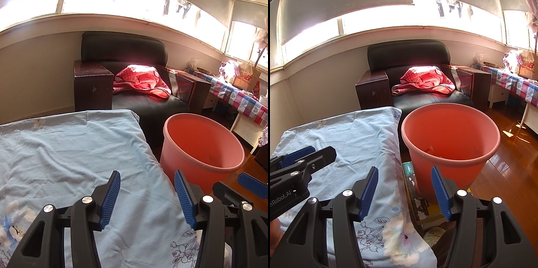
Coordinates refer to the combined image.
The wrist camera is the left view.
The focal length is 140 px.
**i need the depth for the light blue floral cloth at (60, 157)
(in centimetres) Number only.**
25.5

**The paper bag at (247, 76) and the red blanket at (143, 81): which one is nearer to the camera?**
red blanket

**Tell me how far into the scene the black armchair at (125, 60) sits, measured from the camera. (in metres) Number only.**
1.037

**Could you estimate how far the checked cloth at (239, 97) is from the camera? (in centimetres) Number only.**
108.4

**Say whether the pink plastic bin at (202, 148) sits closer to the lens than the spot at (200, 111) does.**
Yes

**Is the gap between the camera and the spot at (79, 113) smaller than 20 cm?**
No

